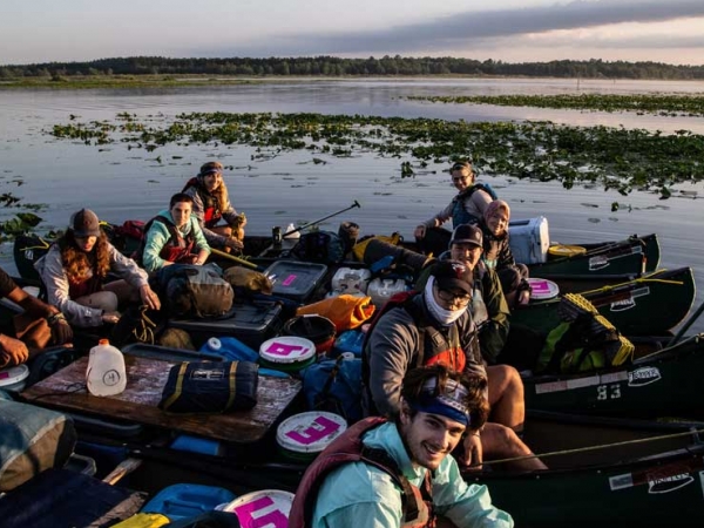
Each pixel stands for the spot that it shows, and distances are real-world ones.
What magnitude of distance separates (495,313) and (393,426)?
3361 mm

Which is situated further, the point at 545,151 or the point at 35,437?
the point at 545,151

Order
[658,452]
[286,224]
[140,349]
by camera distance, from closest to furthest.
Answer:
[658,452], [140,349], [286,224]

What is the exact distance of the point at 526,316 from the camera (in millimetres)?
6878

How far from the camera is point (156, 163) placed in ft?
68.6

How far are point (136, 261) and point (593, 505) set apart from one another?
6.07 m

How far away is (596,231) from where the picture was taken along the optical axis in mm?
12600

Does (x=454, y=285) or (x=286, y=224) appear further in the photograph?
(x=286, y=224)

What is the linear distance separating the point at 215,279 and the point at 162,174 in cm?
1368

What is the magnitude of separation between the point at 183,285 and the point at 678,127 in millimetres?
32346

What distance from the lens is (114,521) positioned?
3.18m

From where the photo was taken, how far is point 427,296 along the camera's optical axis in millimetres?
4005

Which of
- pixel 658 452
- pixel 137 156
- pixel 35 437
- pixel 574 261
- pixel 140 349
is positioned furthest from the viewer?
pixel 137 156

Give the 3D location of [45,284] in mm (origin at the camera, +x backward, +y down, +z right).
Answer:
(-6137, 197, -2939)

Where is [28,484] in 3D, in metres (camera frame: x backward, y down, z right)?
(-3.37, 1.16, -1.70)

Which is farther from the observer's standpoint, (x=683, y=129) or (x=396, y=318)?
(x=683, y=129)

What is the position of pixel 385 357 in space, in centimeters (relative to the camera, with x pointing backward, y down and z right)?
(-382, 57, 20)

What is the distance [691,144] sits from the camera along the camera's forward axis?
22.4m

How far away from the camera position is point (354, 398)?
178 inches

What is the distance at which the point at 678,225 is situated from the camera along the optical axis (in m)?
13.0

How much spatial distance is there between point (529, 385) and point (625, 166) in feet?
52.4

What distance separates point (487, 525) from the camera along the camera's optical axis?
276cm

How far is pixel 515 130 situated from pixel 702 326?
22.2m
